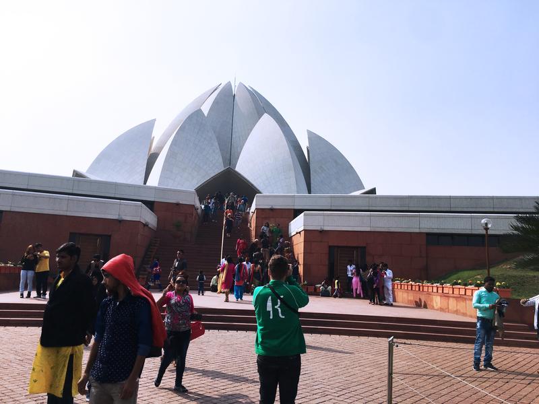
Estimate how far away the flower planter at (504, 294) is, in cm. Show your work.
Edge pixels: (495, 291), (511, 291)
Real size ≈ 31.9 cm
Size in pixels = 511 − 495 = 16 px
Focal length ≈ 420 px
Depth = focal length × real size ÷ size in pixels = 420 × 31.9 ÷ 16 = 837.4 cm
